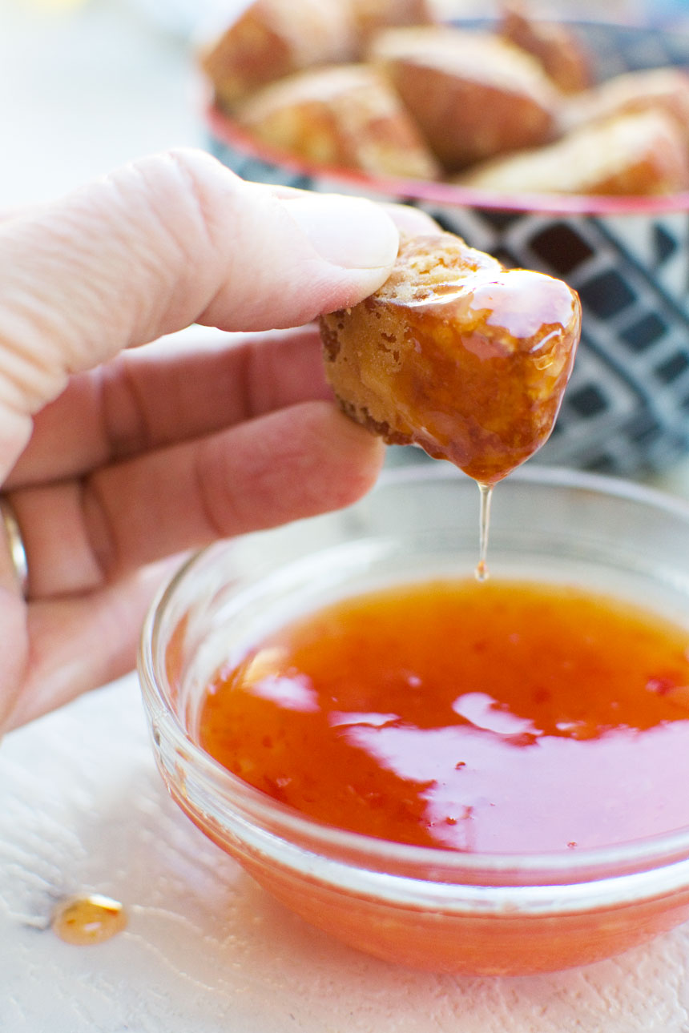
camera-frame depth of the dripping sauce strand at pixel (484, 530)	0.26 m
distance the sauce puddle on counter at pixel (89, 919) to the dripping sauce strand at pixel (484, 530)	0.08 m
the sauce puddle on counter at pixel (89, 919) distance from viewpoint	0.25 m
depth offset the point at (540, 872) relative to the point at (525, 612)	-0.08 m
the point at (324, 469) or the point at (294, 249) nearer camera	The point at (294, 249)
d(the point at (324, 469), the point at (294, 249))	0.05 m
